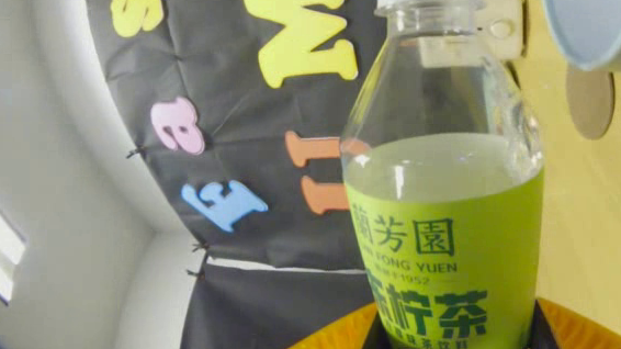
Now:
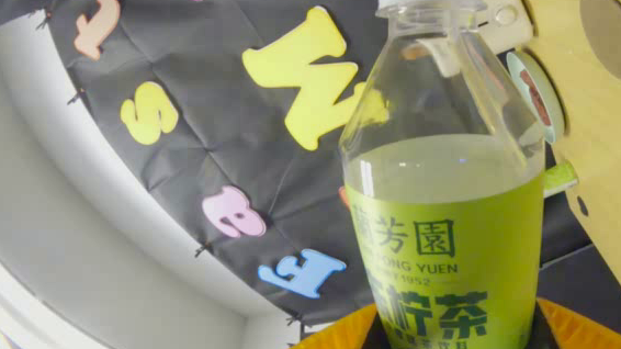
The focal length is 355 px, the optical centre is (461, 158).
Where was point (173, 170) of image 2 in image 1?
[137, 68]
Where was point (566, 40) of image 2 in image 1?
[548, 71]
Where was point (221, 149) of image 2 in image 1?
[189, 61]
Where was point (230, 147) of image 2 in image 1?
[199, 61]
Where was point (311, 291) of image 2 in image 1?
[226, 223]
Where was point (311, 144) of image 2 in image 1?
[275, 82]
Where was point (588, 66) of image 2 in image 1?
[557, 103]
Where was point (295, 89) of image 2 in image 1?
[280, 26]
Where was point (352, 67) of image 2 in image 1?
[342, 22]
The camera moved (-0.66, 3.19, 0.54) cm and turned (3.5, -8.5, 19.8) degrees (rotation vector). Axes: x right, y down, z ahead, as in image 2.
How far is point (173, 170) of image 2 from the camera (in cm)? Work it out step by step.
In image 1: (137, 68)
Lens distortion: too large to triangulate
Depth by eye ≈ 89.3 cm
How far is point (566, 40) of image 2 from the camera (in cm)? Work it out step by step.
In image 1: (548, 71)
Lens distortion: too large to triangulate
Depth by eye ≈ 44.0 cm
